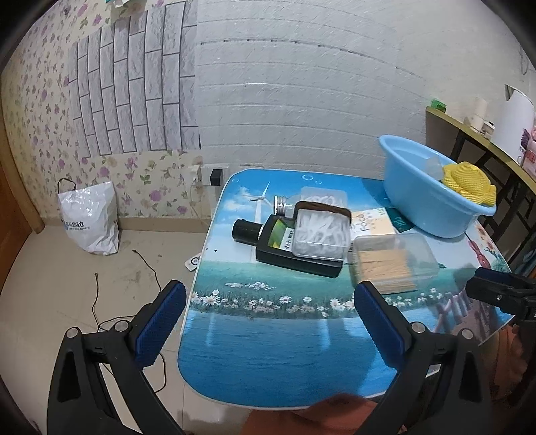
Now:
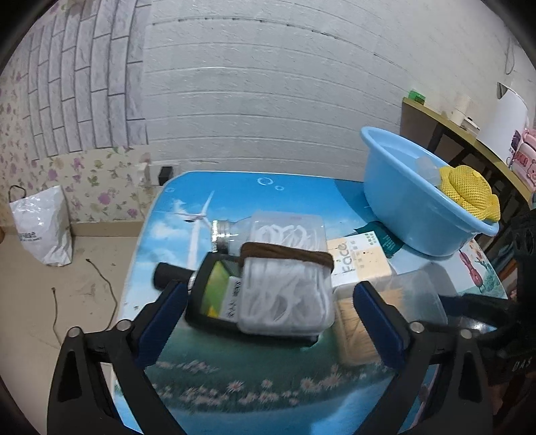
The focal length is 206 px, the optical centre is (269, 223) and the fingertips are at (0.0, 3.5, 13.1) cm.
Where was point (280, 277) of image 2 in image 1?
[318, 221]
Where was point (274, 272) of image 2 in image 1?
[315, 219]
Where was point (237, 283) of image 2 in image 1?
[291, 231]
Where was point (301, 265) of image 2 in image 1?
[332, 216]
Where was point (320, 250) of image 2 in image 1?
[343, 207]
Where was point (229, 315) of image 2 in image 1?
[286, 247]
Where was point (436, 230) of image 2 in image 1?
[440, 213]
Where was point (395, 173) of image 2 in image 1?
[401, 168]
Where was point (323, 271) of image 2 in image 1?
[345, 220]
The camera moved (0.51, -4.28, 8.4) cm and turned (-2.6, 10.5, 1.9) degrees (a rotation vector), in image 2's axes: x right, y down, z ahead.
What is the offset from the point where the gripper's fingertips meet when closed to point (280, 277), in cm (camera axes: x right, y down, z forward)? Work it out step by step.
In image 1: (318, 221)
Lens distortion: small
Without the rotation = (318, 221) rotated by (2.6, -10.5, -1.9) degrees = (279, 211)
Shift in y = 211 - 277 = -66 px
Pixels from centre = 211 - 223 = -12 px
Depth = (focal length * move down - pixels from centre * move ahead) / shift = (206 * (-4.28) - (-12) * 8.4) / (-66) = (-881.68 - (-100.8)) / (-66) = -780.88 / (-66) = 11.8 cm
Right of the camera = (x - centre x) * depth / focal length = (280 - 269) * 11.8 / 206 = 0.6 cm
Down from the camera = (y - centre y) * depth / focal length = (277 - 223) * 11.8 / 206 = 3.1 cm
Offset = (right, down, depth) - fingertips = (0.6, 3.1, 11.8) - (0.0, 3.5, 13.1) = (0.6, -0.4, -1.3) cm
Between the fingers? yes
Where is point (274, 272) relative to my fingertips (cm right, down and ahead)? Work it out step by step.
In image 1: (315, 219)
Lens distortion: small
Without the rotation = (315, 219) rotated by (2.6, -10.5, -1.9) degrees = (276, 209)
Shift in y = 209 - 272 = -63 px
Pixels from centre = 209 - 223 = -14 px
Depth = (focal length * move down - pixels from centre * move ahead) / shift = (206 * (-4.28) - (-14) * 8.4) / (-63) = (-881.68 - (-117.6)) / (-63) = -764.08 / (-63) = 12.1 cm
Right of the camera = (x - centre x) * depth / focal length = (274 - 269) * 12.1 / 206 = 0.3 cm
Down from the camera = (y - centre y) * depth / focal length = (272 - 223) * 12.1 / 206 = 2.9 cm
Offset = (right, down, depth) - fingertips = (0.3, 2.9, 12.1) - (0.0, 3.5, 13.1) = (0.3, -0.6, -1.0) cm
Between the fingers? yes
